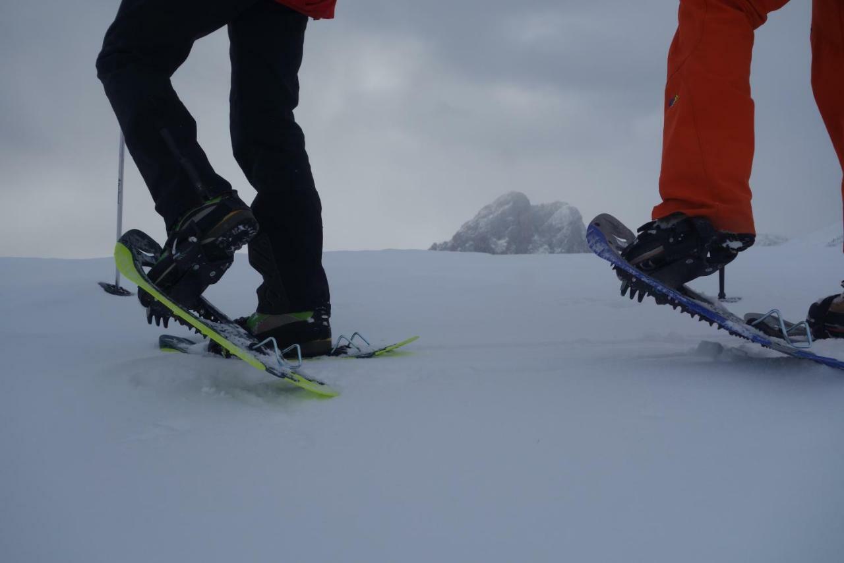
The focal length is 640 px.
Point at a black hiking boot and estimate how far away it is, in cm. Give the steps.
Position in the image: (684, 249)
Edge pixels: (621, 253), (753, 241)
Size in pixels = √((753 - 621)² + (253 - 241)²) = 133 px
Actual size ≈ 28.2 cm
Distance = focal length × actual size / size in pixels = 640 × 28.2 / 133 = 135.7 cm
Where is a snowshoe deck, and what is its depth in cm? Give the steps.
Position in the image: (338, 352)
Edge pixels: (159, 344), (417, 339)
Size in pixels = √((417 - 159)² + (344 - 339)²) = 258 px
Actual size ≈ 60.6 cm
Distance = focal length × actual size / size in pixels = 640 × 60.6 / 258 = 150.3 cm
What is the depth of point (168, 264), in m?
1.249
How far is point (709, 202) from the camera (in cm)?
136.3
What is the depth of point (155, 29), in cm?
133.3
